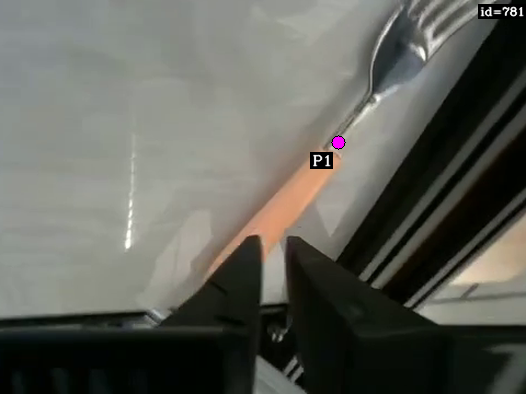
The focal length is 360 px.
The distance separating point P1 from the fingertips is 41 mm.
